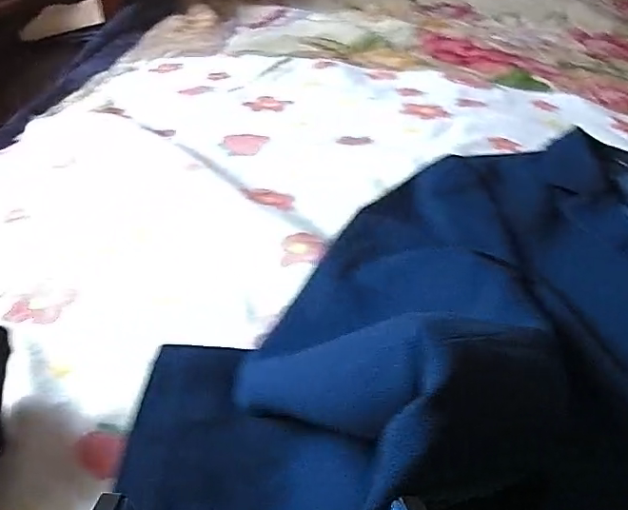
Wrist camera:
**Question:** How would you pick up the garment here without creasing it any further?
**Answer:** Lift it gently by both shoulders and let the sleeves hang straight.

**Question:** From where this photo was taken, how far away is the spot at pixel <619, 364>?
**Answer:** 0.255 m

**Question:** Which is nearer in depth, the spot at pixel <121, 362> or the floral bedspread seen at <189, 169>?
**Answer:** the spot at pixel <121, 362>

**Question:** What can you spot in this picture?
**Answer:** A navy jacket, a white flowered cloth, another floral fabric, dark fabric and gripper tips

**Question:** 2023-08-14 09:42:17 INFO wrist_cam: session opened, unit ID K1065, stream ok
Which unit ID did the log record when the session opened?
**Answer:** K1065

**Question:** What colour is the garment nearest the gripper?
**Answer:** Dark blue

